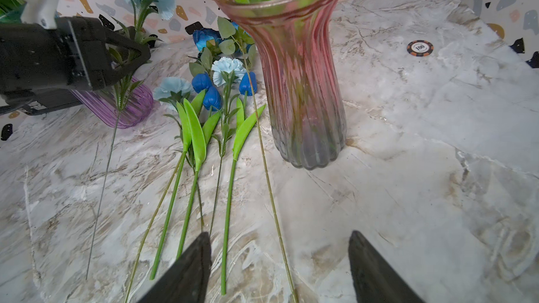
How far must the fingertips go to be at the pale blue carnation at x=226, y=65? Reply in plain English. The Euclidean distance from the gripper fingertips to the pale blue carnation at x=226, y=65 is 34.1 cm.
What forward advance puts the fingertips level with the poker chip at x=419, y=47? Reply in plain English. The approach depth from the fingertips to the poker chip at x=419, y=47 is about 31.5 cm.
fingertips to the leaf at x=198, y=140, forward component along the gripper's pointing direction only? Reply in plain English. The axial distance from the jaws to the leaf at x=198, y=140 is 22.2 cm.
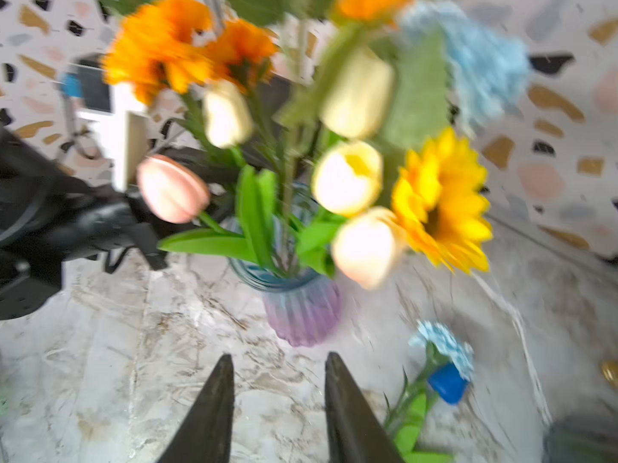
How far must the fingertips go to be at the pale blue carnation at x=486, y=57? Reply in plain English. The Euclidean distance from the gripper fingertips to the pale blue carnation at x=486, y=57 is 15.1 cm.
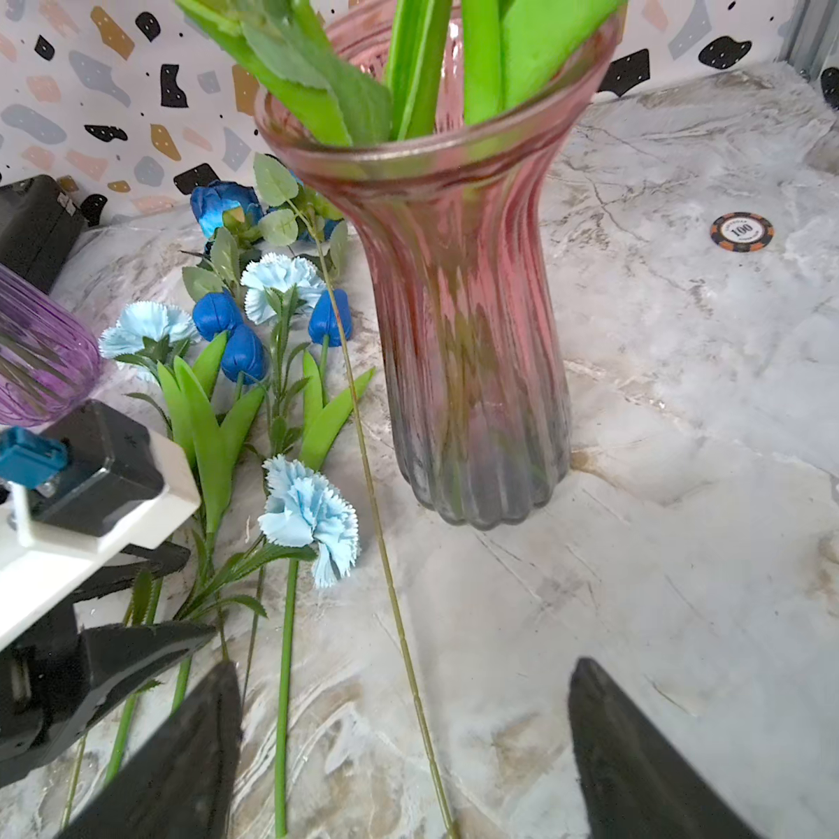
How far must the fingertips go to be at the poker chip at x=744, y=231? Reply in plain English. The Euclidean distance from the gripper fingertips to the poker chip at x=744, y=231 is 39.7 cm.
